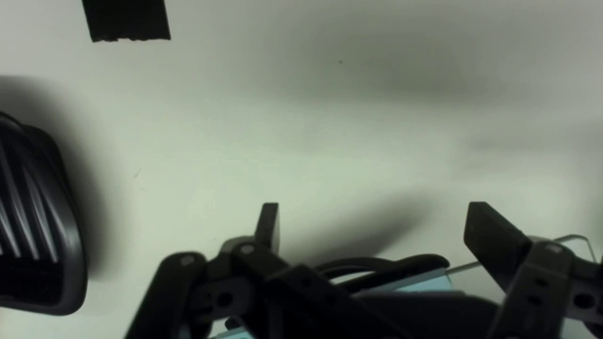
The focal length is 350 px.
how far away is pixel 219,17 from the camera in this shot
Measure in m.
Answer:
0.177 m.
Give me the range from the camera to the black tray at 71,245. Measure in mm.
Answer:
229 mm.
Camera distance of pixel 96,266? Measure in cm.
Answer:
27.1 cm.
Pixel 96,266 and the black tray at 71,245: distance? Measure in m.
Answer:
0.050 m.
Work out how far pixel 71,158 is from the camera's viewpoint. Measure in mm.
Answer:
234 mm.
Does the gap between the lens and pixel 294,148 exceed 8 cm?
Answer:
Yes.
